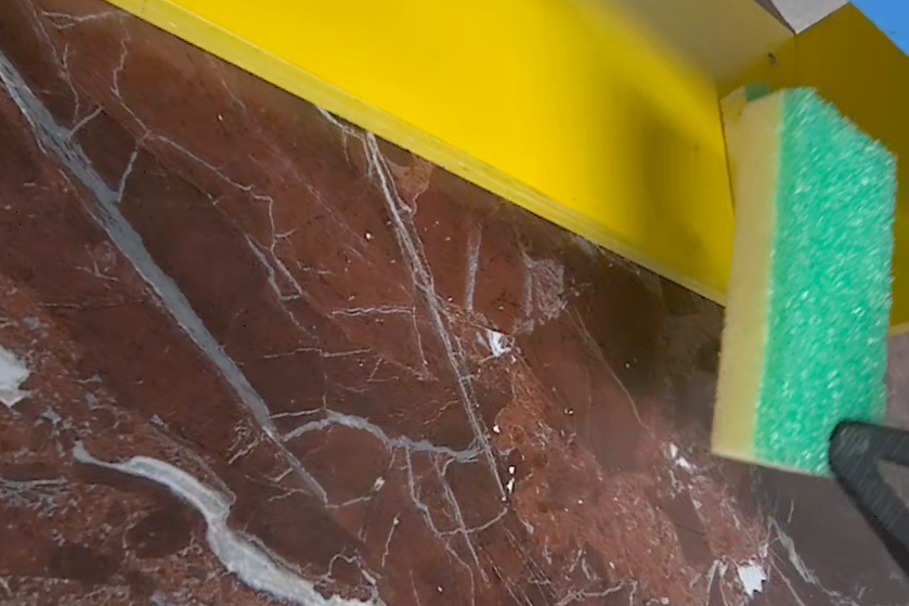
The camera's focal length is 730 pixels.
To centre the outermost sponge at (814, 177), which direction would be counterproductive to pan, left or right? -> Left.
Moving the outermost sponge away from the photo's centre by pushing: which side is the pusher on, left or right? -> Left.
